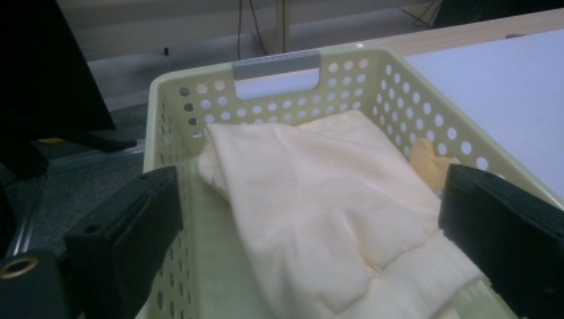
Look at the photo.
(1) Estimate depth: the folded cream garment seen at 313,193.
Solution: 8.4 in
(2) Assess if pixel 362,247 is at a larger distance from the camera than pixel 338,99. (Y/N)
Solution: N
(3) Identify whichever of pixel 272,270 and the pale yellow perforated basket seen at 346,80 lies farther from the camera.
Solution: the pale yellow perforated basket seen at 346,80
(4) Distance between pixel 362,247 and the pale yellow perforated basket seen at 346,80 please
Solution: 6.8 in
